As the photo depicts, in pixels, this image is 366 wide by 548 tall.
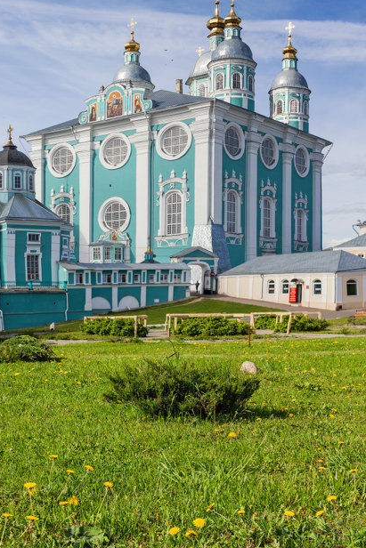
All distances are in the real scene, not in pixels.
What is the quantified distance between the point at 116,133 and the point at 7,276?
21.6 meters

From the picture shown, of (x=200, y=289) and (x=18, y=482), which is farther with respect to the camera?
(x=200, y=289)

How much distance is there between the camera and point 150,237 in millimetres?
54256

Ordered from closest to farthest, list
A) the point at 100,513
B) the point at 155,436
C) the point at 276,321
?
the point at 100,513
the point at 155,436
the point at 276,321

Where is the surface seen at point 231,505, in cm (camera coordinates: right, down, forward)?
(32, 156, 419)

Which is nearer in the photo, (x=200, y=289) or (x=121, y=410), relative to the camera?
(x=121, y=410)

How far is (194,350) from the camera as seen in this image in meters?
15.8

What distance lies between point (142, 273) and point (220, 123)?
16168mm

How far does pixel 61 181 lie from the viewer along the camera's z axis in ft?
202

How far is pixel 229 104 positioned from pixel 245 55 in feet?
32.5

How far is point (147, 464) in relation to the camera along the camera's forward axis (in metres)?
5.10

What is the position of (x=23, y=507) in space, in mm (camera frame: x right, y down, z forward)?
(-1092, 1599, 4221)

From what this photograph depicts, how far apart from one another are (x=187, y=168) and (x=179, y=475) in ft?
160

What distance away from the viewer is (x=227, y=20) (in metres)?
60.9

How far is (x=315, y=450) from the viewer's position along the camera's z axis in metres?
5.52

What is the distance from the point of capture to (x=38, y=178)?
63.2 m

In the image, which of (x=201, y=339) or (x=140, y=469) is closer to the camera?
(x=140, y=469)

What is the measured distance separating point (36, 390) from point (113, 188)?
50.1 metres

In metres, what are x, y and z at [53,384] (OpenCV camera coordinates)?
(-1.96, 1.68, 9.29)

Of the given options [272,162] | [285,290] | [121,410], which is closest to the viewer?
[121,410]

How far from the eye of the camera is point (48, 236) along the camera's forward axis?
142ft

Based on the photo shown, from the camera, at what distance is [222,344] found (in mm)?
18352

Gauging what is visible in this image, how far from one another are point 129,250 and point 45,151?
16.0 meters
